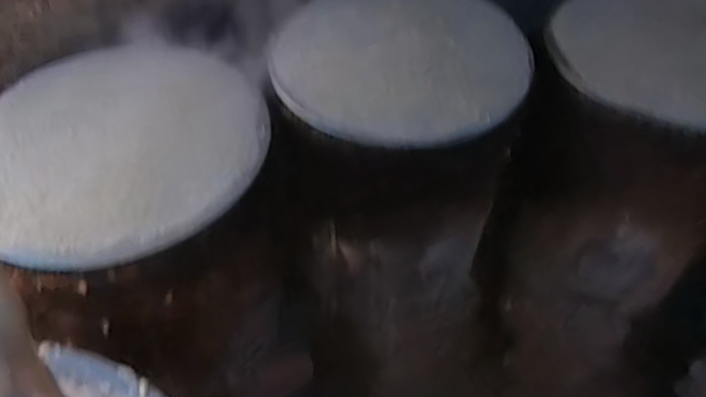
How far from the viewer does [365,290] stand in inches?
38.82

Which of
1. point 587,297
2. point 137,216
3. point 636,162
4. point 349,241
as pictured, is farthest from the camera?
point 587,297

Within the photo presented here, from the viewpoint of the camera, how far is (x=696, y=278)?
1.085m

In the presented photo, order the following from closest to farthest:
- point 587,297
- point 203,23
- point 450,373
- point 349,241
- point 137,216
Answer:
point 137,216 → point 203,23 → point 349,241 → point 587,297 → point 450,373

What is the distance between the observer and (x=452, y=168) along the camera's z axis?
0.775 metres

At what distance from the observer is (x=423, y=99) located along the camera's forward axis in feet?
2.545

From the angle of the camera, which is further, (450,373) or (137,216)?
(450,373)

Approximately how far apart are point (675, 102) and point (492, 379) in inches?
33.33

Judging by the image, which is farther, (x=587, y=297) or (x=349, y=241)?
(x=587, y=297)

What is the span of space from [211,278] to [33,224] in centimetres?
20.7

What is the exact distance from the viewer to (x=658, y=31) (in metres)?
0.833

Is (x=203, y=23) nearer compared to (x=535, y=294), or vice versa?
(x=203, y=23)

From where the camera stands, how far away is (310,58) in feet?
2.674

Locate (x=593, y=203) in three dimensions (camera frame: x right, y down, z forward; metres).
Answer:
(0.390, 0.007, 0.922)

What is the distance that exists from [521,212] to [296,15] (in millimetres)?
524

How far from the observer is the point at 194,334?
0.748 meters

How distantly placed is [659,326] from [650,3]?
68.0 cm

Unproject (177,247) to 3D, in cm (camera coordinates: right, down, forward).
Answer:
(-19.0, 5.3, 62.1)

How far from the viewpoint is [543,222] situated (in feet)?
3.357

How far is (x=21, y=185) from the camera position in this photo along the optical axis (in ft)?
2.132

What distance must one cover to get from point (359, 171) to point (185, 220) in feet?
0.784

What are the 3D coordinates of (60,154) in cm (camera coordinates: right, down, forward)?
(-34.7, -5.3, 67.8)

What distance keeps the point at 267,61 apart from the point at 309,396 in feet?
2.055
